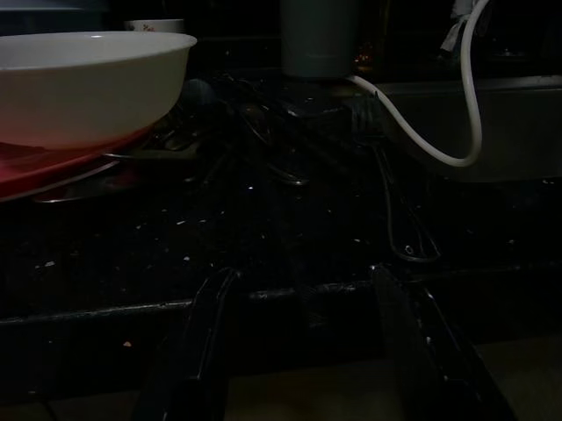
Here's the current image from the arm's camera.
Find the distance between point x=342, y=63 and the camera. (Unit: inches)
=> Approximately 20.7 in.
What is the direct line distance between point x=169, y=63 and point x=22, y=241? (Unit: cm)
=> Approximately 12.2 cm.
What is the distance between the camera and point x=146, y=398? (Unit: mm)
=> Approximately 63 mm.
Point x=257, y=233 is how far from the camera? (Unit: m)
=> Approximately 0.173 m.
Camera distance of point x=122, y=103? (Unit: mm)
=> Approximately 190 mm.
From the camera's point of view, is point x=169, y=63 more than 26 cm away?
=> No.
